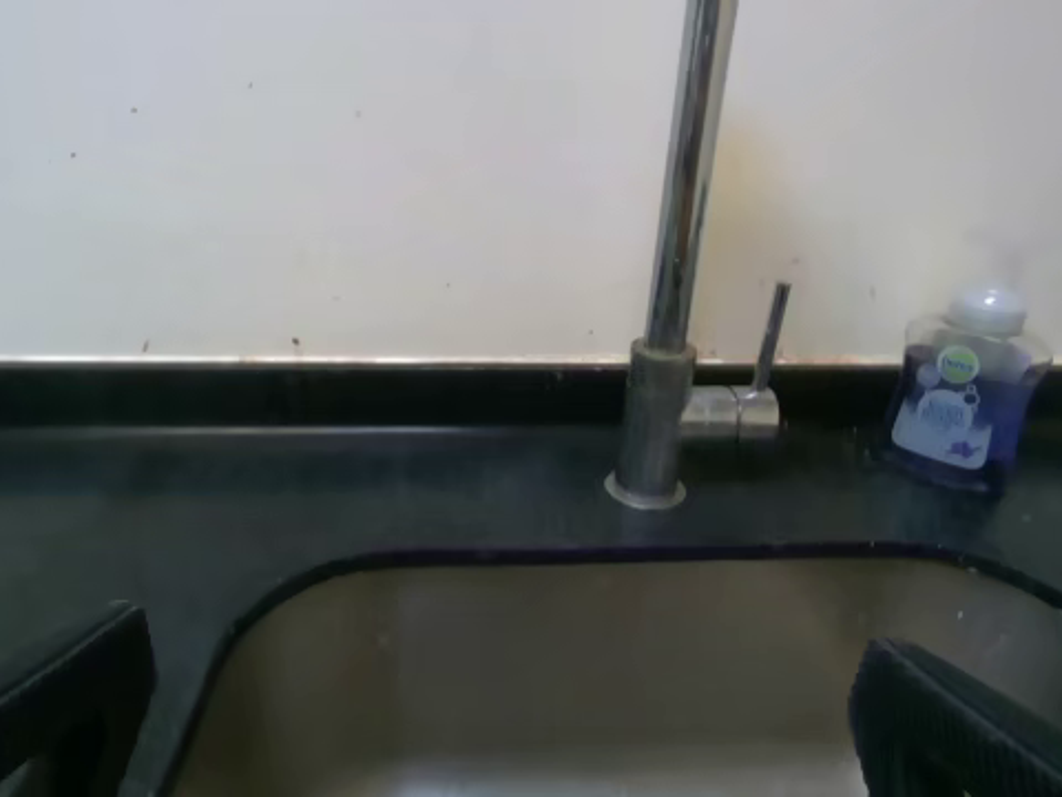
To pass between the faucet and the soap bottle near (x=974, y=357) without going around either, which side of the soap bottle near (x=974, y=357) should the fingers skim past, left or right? left
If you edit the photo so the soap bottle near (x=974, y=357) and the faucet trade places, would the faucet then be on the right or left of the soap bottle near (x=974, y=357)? right
